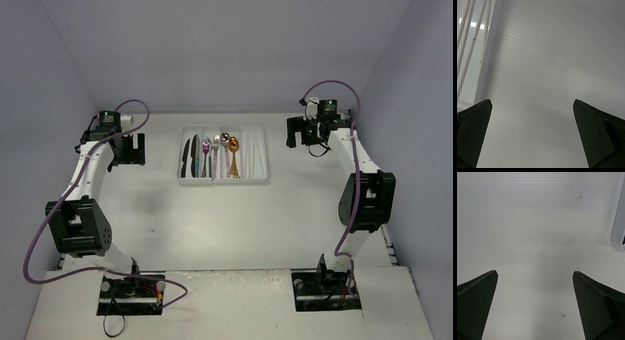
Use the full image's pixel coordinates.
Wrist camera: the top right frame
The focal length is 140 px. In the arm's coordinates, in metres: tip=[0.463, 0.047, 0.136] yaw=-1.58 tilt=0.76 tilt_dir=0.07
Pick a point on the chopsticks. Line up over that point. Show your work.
Chopsticks: at (462, 52)
Where the gripper would land: (537, 87)
Offset right in the image ≈ -0.154 m
Offset up in the image ≈ 0.073 m
Image right, in the arm's axes = (cos(yaw), sin(yaw)) = (cos(-1.58), sin(-1.58)) = (-0.009, -1.000)
Image up, in the arm's axes = (-sin(yaw), cos(yaw)) = (1.000, -0.009)
Move = offset right · image right + offset up · image up = -0.154 · (-0.009, -1.000) + 0.073 · (1.000, -0.009) = (0.074, 0.153) m
New position = tip + move = (0.463, 0.047) + (0.074, 0.153) = (0.537, 0.200) m
Distance to move = √(0.074² + 0.153²) = 0.170 m
Lined up to begin with (within 0.02 m)? 0.170 ≥ 0.02, so no
